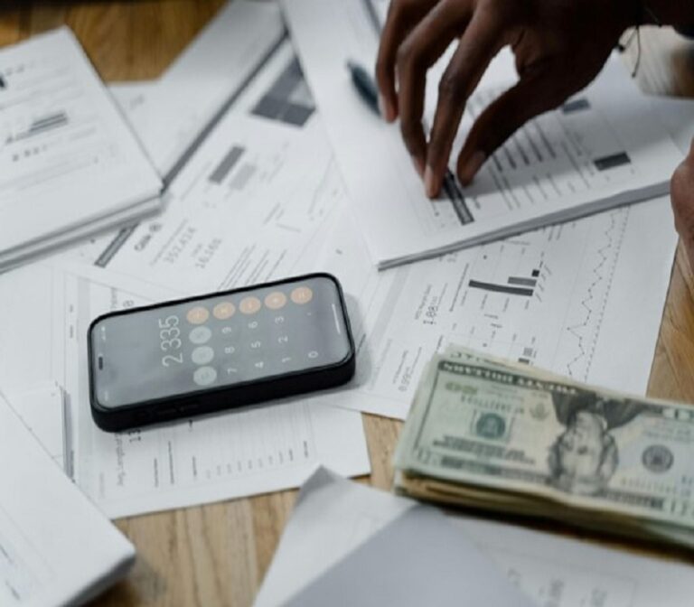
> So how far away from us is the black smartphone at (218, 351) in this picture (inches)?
34.5 inches.
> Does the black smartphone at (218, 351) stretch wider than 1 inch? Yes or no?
Yes.
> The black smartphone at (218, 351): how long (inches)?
5.6 inches.
